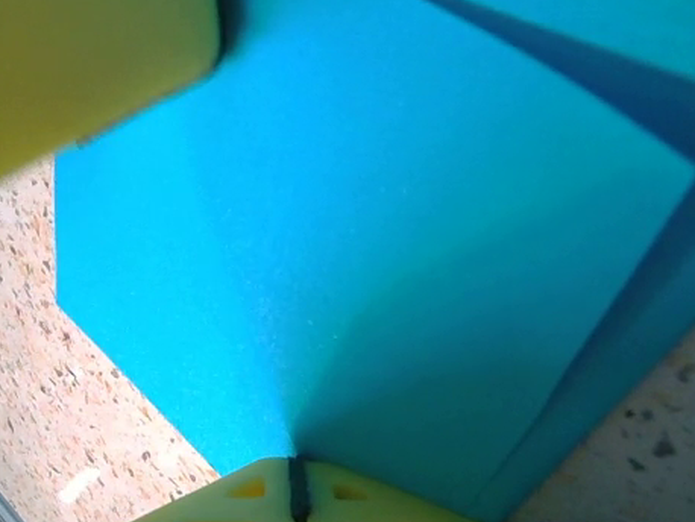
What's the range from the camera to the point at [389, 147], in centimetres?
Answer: Approximately 6.2 centimetres.
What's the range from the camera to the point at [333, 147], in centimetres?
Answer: Approximately 6.7 centimetres.
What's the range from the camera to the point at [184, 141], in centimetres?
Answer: Approximately 8.2 centimetres.
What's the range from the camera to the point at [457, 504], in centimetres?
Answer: Approximately 7.4 centimetres.
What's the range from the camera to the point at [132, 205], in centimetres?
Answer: Approximately 9.6 centimetres.
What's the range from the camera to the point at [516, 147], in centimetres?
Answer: Approximately 5.4 centimetres.
